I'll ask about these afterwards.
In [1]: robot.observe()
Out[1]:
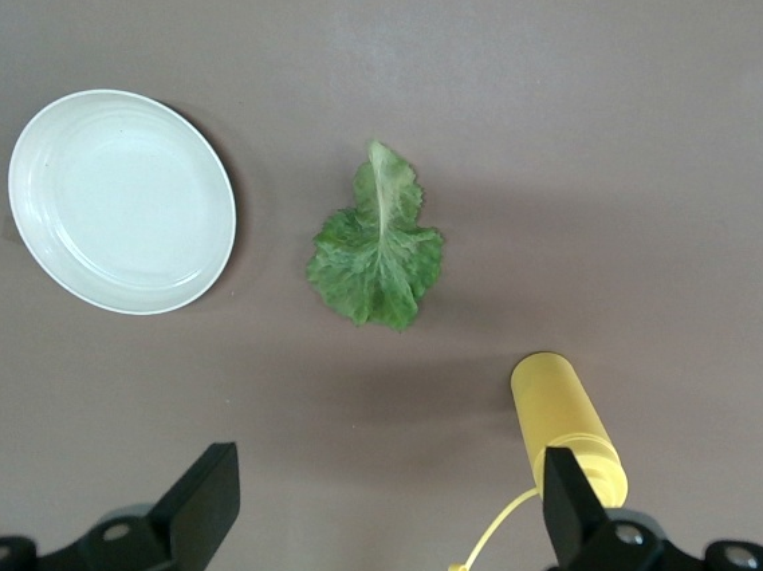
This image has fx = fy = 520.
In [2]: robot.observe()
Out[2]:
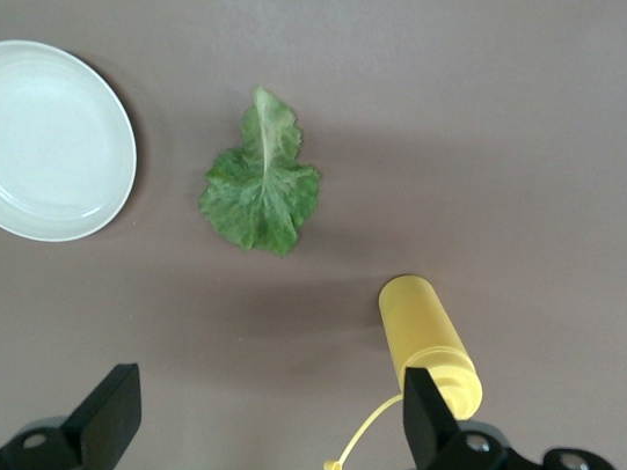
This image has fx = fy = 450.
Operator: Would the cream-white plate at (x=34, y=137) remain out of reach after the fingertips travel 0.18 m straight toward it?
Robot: Yep
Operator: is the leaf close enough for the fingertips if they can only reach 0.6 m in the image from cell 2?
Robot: Yep
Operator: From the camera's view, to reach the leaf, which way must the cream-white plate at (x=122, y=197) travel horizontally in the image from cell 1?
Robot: right
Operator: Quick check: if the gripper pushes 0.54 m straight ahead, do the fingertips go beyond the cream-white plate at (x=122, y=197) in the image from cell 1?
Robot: Yep
